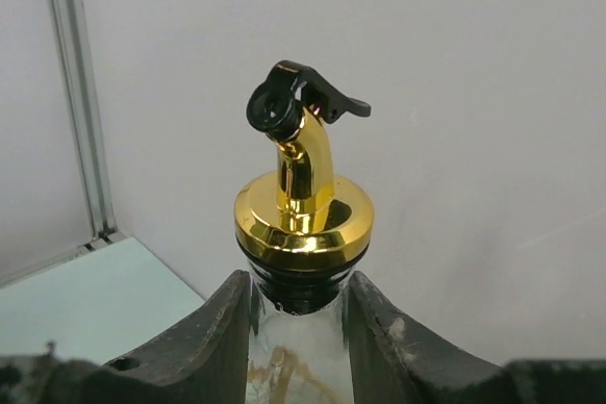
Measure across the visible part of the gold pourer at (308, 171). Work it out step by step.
True span ≈ 4.6 cm
Edge pixels: (295, 282), (321, 76)
Apparent span = sqrt((321 - 295)^2 + (282 - 76)^2) = 208 px
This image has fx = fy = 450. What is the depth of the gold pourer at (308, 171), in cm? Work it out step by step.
Distance = focal length * true span / apparent span = 450 * 4.6 / 208 = 10.0 cm
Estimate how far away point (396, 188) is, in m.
0.328
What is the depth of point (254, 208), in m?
0.105
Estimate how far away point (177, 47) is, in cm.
44.2
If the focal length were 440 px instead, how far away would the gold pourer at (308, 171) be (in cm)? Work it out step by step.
Distance = focal length * true span / apparent span = 440 * 4.6 / 208 = 9.7 cm
